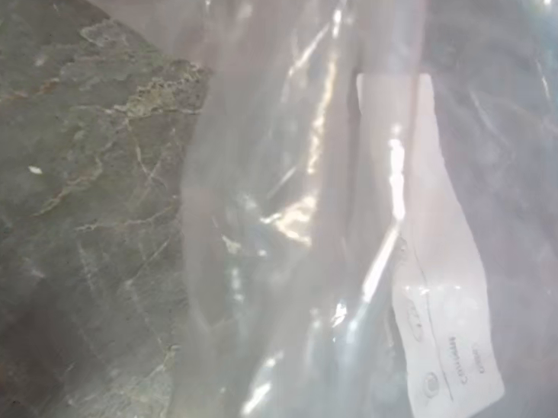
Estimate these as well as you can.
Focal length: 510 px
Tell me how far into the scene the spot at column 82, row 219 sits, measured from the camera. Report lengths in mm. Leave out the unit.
140
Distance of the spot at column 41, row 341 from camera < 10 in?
yes
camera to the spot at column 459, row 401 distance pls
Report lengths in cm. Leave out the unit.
21.9
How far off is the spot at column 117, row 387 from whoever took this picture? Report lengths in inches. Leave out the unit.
5.6
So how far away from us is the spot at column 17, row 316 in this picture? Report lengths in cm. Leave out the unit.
12.8
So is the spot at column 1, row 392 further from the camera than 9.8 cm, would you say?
yes
